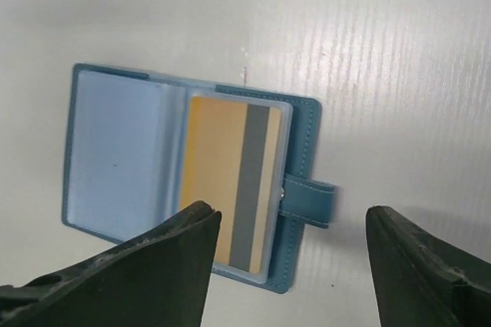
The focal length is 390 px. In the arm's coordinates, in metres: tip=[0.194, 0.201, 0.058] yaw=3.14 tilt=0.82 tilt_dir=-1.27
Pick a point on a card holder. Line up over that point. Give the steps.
Card holder: at (158, 142)
Spot straight below the gripper: (322, 191)
Offset right in the picture: about -0.093 m
Offset up in the picture: about 0.024 m
Picture right, in the arm's axes = (cos(yaw), sin(yaw)) = (cos(3.14), sin(3.14)) = (-1.000, 0.002)
Picture up, in the arm's axes = (-sin(yaw), cos(yaw)) = (-0.002, -1.000)
Move = offset right * picture right + offset up * picture up = -0.093 * (-1.000, 0.002) + 0.024 * (-0.002, -1.000) = (0.093, -0.024) m
New position = tip + move = (0.194, 0.201) + (0.093, -0.024) = (0.287, 0.177) m
Length of the move = sqrt(0.093^2 + (-0.024)^2) = 0.096 m
Lined up to begin with (within 0.02 m)? 0.096 >= 0.02, so no
